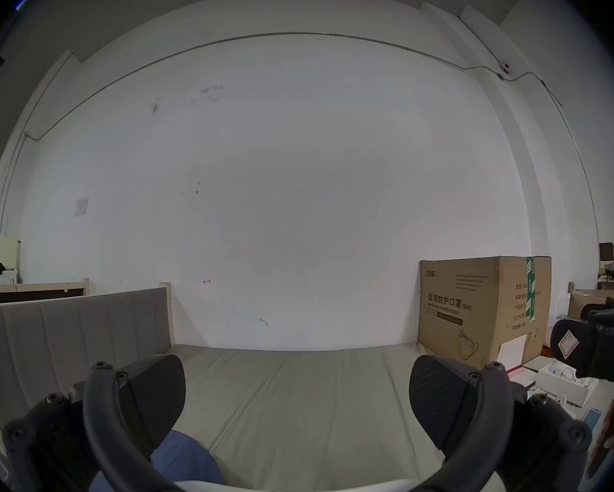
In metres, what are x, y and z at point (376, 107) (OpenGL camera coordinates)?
(0.510, 1.009, -1.271)

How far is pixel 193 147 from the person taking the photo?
118.9 cm

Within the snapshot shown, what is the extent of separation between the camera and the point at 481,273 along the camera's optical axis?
65.3 centimetres

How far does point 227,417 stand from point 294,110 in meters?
1.636

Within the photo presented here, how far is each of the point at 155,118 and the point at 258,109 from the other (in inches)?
35.31

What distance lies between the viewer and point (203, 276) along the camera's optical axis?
1107mm

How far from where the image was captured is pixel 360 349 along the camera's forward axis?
3.473ft

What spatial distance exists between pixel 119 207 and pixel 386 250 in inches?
73.46

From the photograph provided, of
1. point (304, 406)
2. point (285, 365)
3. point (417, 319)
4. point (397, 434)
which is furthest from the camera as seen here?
point (417, 319)

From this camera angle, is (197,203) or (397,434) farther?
(197,203)

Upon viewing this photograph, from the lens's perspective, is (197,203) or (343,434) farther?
(197,203)

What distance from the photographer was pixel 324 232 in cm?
116.4

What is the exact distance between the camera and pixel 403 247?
1175 millimetres

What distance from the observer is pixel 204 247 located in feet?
3.690

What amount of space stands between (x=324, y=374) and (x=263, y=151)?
1247mm

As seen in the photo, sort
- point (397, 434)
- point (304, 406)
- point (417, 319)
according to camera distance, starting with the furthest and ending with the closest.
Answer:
point (417, 319)
point (304, 406)
point (397, 434)

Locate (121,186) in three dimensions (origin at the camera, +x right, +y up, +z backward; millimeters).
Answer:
(-1396, 489, -1140)

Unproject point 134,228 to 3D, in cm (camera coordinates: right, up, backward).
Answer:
(-117.1, 13.9, -111.4)

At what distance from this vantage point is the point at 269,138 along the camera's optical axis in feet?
3.975

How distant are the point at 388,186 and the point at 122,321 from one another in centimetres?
157.0

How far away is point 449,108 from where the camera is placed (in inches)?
50.79

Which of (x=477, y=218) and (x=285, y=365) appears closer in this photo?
(x=285, y=365)

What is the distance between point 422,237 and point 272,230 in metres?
0.909
